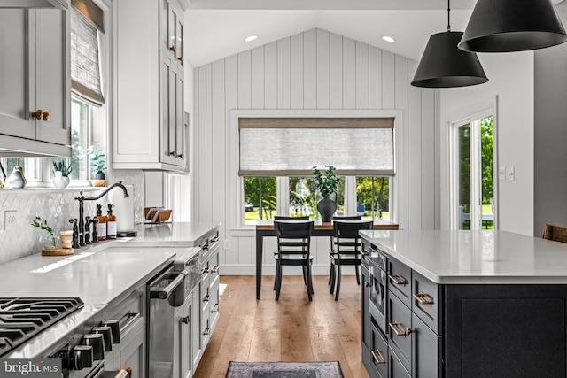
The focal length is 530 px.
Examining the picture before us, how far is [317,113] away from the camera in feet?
23.6

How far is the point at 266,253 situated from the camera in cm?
722

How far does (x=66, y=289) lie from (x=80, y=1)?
208 cm

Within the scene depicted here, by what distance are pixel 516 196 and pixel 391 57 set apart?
3.17 metres

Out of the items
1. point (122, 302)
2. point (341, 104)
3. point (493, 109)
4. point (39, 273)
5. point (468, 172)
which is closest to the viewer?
point (122, 302)

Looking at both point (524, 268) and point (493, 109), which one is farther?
point (493, 109)

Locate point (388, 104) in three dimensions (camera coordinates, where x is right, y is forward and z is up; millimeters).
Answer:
(1425, 7211, 1154)

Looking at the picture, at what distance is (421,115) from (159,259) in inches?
218

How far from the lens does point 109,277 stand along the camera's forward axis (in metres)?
1.94

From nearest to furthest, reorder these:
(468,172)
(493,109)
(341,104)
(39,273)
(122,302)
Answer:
(122,302)
(39,273)
(493,109)
(468,172)
(341,104)

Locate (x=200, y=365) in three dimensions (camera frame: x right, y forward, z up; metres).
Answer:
(-0.57, 3.67, -1.22)

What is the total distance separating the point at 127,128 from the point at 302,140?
3762 mm

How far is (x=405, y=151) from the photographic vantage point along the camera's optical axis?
718 cm

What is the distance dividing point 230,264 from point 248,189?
3.48 ft

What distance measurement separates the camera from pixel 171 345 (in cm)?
241

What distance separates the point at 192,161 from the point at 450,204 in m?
3.38

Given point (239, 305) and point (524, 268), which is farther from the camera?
point (239, 305)

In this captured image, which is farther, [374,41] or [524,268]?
[374,41]

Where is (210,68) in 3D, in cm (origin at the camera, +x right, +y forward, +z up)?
(-99, 720, 163)

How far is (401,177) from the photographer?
720 cm

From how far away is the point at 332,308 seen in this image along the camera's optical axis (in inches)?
209

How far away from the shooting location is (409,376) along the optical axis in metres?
2.35

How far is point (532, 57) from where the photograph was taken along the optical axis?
4.44 m
